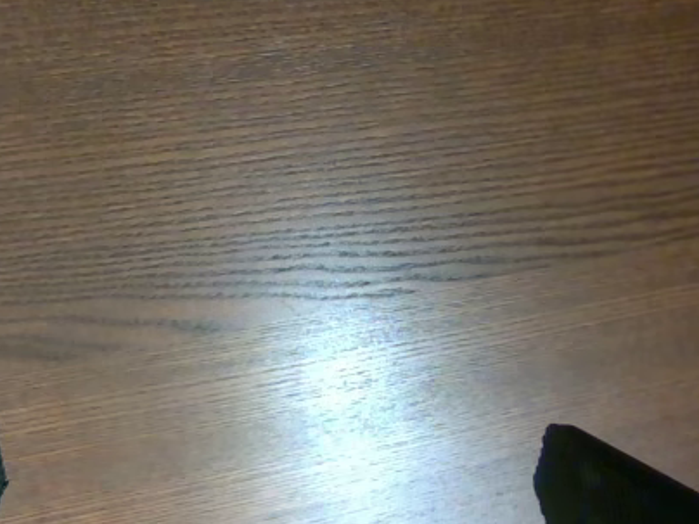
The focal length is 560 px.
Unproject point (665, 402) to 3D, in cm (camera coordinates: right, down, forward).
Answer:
(15.1, 6.8, 30.0)

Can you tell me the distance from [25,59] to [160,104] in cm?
3.9

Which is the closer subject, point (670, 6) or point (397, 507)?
point (670, 6)

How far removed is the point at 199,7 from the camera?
0.155 meters

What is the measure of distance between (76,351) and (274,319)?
71 millimetres

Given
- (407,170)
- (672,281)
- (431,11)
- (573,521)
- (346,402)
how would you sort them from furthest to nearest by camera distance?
1. (672,281)
2. (346,402)
3. (407,170)
4. (431,11)
5. (573,521)

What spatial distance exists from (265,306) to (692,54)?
7.03 inches

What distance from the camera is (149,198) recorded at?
0.172 meters

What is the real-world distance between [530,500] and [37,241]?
263mm

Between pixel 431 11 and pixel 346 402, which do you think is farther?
pixel 346 402

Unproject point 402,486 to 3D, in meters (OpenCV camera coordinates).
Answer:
(0.023, 0.103, 0.266)

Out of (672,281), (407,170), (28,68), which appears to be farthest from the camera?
(672,281)

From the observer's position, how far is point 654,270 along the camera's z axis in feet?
0.850

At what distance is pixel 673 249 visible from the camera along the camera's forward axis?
0.846ft

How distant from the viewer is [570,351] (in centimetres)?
26.4

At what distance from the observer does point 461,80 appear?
0.630 ft

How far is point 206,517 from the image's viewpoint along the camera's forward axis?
0.774 ft

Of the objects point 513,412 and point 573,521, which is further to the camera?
point 513,412

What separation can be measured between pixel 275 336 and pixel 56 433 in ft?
0.293

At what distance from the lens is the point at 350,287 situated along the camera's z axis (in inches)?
8.33

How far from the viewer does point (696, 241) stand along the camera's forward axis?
0.853 feet

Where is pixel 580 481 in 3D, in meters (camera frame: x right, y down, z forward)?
(0.033, 0.032, 0.089)

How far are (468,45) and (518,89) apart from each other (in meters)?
0.025
